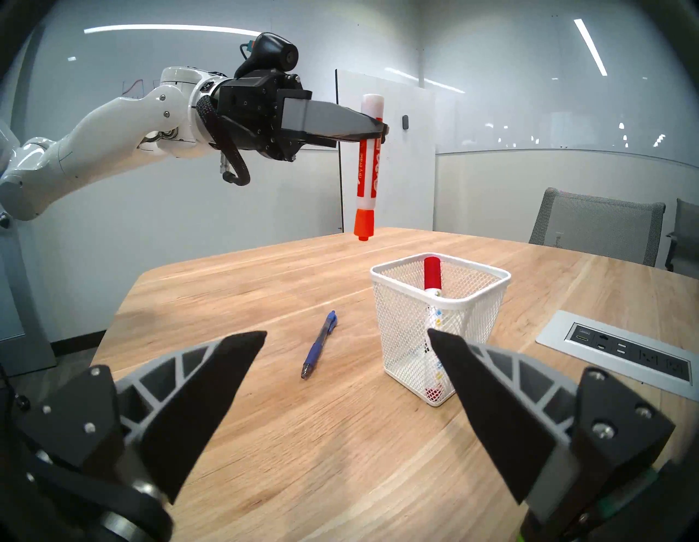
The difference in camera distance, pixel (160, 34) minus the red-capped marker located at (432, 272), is 1.0m.
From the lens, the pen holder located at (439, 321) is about 0.2m away.
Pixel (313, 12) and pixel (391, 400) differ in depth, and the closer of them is pixel (391, 400).
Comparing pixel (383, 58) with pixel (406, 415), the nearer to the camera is pixel (406, 415).
